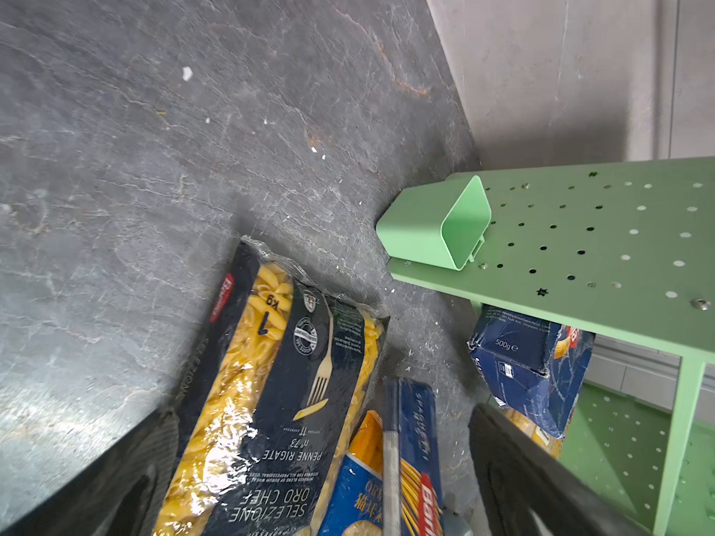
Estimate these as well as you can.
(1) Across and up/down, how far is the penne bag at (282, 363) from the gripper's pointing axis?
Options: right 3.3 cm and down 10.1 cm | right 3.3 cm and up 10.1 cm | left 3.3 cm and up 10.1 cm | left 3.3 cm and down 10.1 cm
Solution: left 3.3 cm and down 10.1 cm
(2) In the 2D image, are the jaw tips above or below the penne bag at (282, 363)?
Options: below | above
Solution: below
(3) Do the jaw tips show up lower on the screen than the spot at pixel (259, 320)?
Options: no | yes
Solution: yes
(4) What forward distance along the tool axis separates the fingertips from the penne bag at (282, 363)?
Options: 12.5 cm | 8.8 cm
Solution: 12.5 cm
